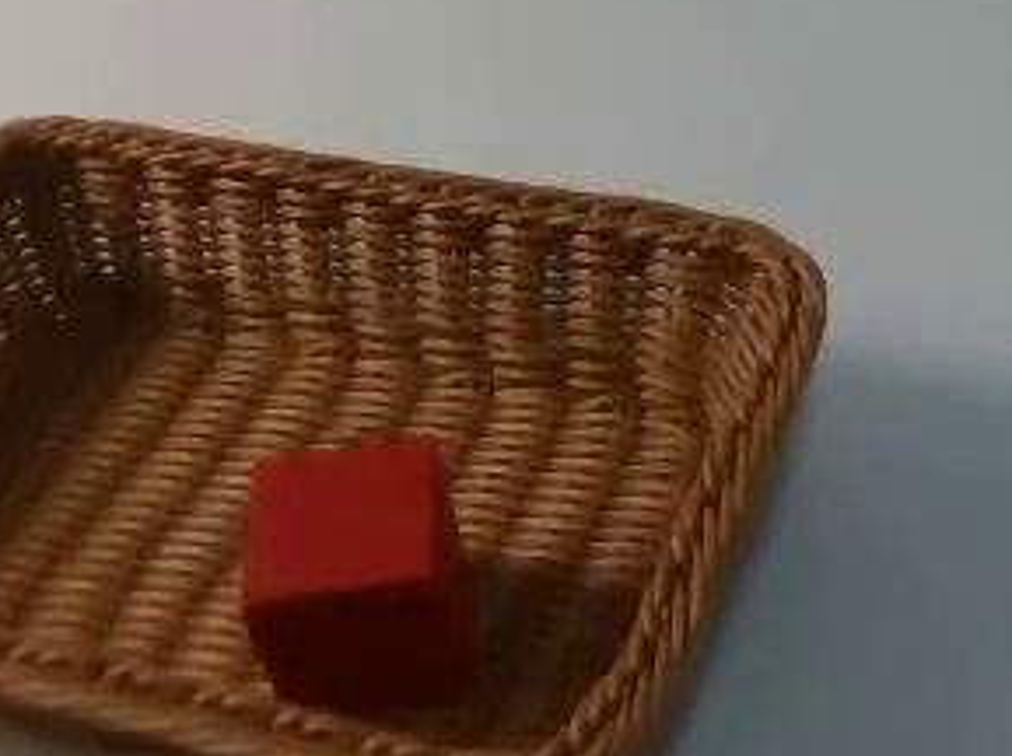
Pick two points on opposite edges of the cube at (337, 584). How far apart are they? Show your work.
Physical size ≈ 5.7 cm
Opposite edges: (244, 596), (463, 569)
Size in the image = √((463 − 244)² + (596 − 569)²) = 221 px
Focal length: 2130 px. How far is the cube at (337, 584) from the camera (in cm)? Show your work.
Distance from the camera = focal length × physical size / size in the image = 2130 × 5.7 / 221 = 54.9 cm
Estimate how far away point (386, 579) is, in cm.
54.9
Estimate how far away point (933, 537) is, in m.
0.613
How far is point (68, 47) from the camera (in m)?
0.859
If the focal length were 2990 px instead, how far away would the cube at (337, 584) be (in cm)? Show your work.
Distance from the camera = focal length × physical size / size in the image = 2990 × 5.7 / 221 = 77.1 cm
